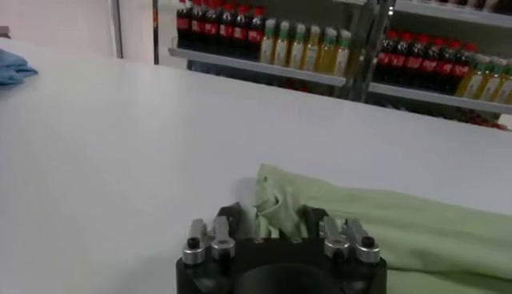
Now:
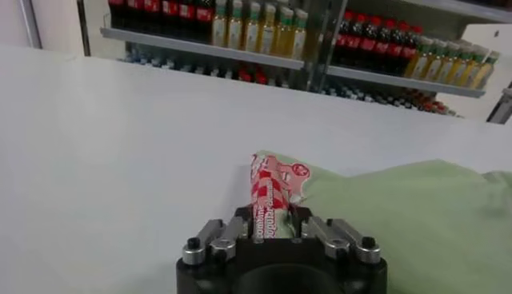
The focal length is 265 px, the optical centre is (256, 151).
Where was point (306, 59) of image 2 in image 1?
[348, 76]
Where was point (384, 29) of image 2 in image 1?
[432, 48]
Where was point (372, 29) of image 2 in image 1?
[418, 48]
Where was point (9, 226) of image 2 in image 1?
[94, 147]
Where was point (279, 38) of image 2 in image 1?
[322, 57]
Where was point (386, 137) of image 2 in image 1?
[399, 133]
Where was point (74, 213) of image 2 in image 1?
[131, 147]
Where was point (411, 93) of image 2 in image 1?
[467, 113]
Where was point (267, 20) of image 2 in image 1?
[311, 40]
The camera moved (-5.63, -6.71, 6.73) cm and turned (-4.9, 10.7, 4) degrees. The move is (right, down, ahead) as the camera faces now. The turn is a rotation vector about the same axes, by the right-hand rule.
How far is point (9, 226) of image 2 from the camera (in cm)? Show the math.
In image 1: (94, 147)
Lens distortion: small
Without the rotation = (94, 147) rotated by (4.9, -10.7, -4) degrees = (15, 137)
Parallax in y = 137 - 226 = -89 px
Pixels from centre = 137 - 151 = -14 px
Depth = (focal length * move down - pixels from centre * move ahead) / parallax = (265 * (-6.71) - (-14) * 6.73) / (-89) = (-1778.15 - (-94.22)) / (-89) = -1683.93 / (-89) = 18.9 cm
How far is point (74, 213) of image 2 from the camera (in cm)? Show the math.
In image 1: (131, 147)
Lens distortion: small
Without the rotation = (131, 147) rotated by (4.9, -10.7, -4) degrees = (62, 134)
Parallax in y = 134 - 213 = -79 px
Pixels from centre = 134 - 151 = -17 px
Depth = (focal length * move down - pixels from centre * move ahead) / parallax = (265 * (-6.71) - (-17) * 6.73) / (-79) = (-1778.15 - (-114.41)) / (-79) = -1663.74 / (-79) = 21.1 cm
